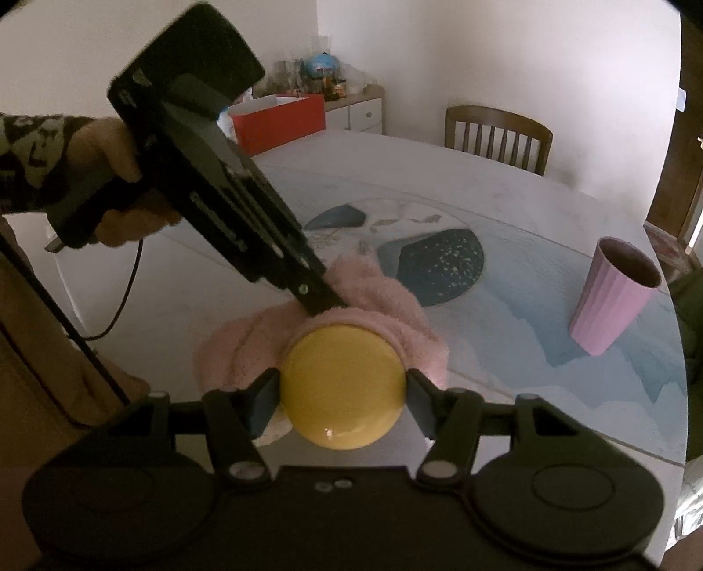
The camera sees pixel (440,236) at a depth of 17 in.
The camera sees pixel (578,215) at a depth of 19 in.
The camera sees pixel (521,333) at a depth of 12 in.
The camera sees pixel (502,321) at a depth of 12 in.
